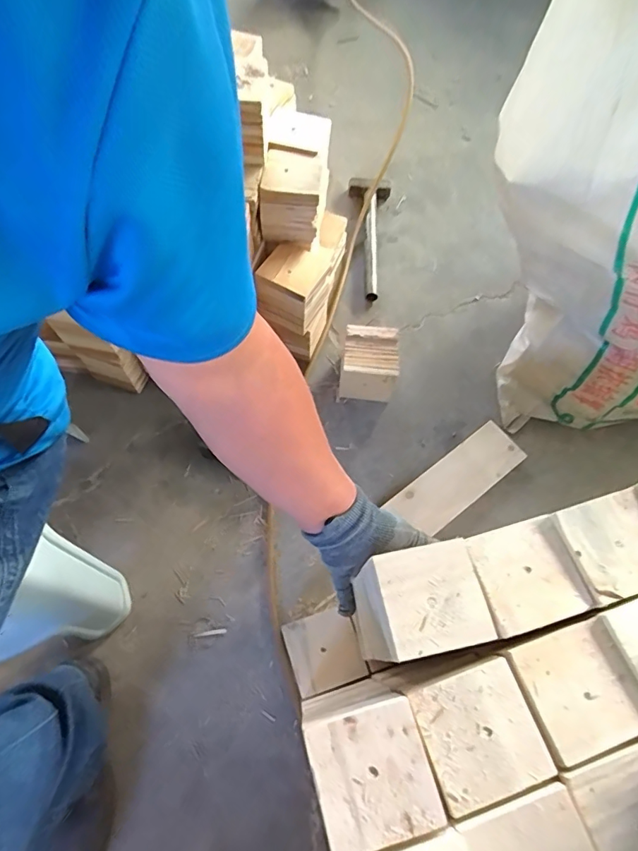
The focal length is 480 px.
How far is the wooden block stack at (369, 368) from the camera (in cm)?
86.2
